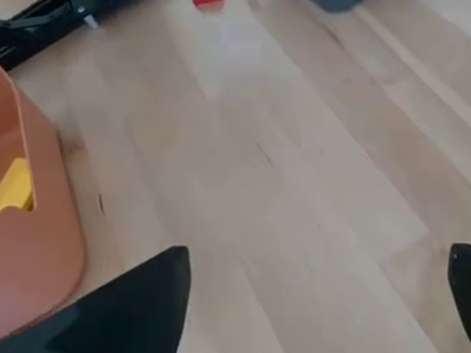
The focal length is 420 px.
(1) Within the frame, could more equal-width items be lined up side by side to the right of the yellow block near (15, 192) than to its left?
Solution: Yes.
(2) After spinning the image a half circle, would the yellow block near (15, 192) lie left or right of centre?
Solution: Right.
